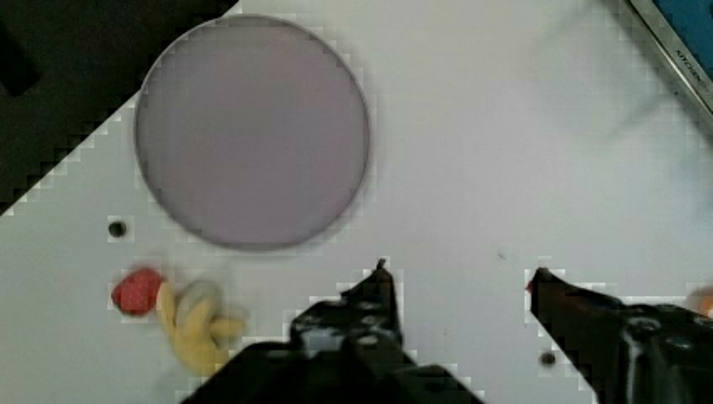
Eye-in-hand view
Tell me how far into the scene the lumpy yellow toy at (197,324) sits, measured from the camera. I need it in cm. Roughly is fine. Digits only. 53
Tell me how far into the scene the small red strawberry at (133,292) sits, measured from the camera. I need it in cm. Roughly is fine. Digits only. 54
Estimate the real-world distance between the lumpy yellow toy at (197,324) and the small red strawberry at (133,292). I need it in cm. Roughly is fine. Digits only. 8
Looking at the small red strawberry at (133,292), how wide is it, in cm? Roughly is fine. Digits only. 5
